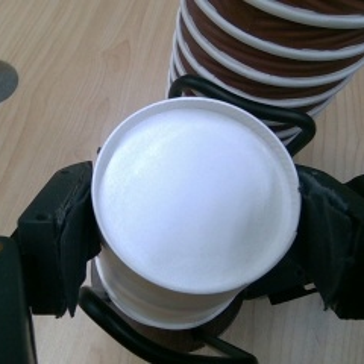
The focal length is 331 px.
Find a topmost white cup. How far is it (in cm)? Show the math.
Location: (196, 196)
Opposite edges: (93, 195), (297, 195)
Size in pixels = 297 - 93 = 204 px
Real size ~ 5.5 cm
Depth = focal length * real size / size in pixels = 331 * 5.5 / 204 = 8.9 cm
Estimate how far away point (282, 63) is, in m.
0.123
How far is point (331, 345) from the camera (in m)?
0.223
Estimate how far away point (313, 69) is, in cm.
12.4
